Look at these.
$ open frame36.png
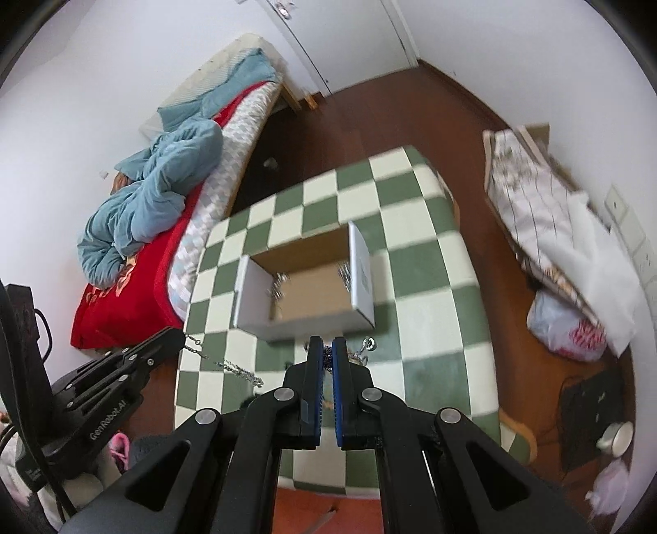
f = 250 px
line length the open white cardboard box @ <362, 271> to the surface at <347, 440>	25.4cm
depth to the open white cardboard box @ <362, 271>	30.7cm
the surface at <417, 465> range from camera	4.4cm
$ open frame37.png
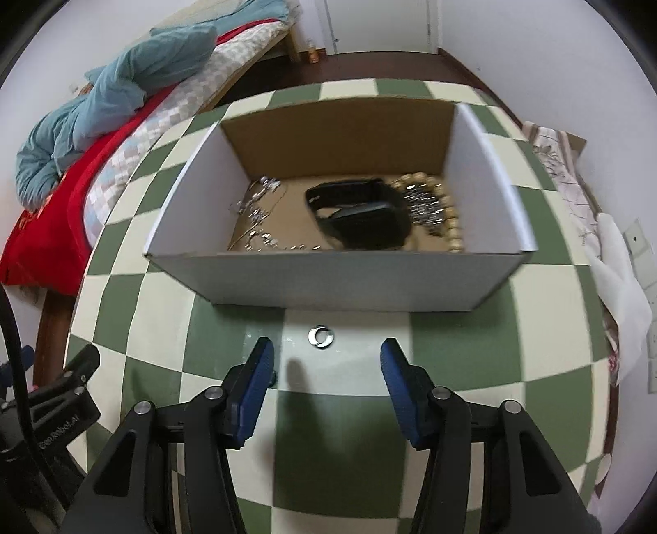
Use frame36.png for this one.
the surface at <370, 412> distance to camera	7.0cm
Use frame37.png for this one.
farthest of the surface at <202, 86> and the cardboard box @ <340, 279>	The surface at <202, 86>
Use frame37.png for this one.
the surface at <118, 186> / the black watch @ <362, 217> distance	44.2cm
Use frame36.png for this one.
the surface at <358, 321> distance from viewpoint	29.7cm
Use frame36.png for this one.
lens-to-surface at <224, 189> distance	78.9cm
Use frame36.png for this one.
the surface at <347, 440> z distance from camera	6.2cm
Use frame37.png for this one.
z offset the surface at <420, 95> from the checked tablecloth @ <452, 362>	11.9cm
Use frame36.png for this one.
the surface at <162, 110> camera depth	165.1cm
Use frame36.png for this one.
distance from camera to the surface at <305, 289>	39.6cm
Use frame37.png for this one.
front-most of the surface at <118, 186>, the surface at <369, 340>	The surface at <369, 340>
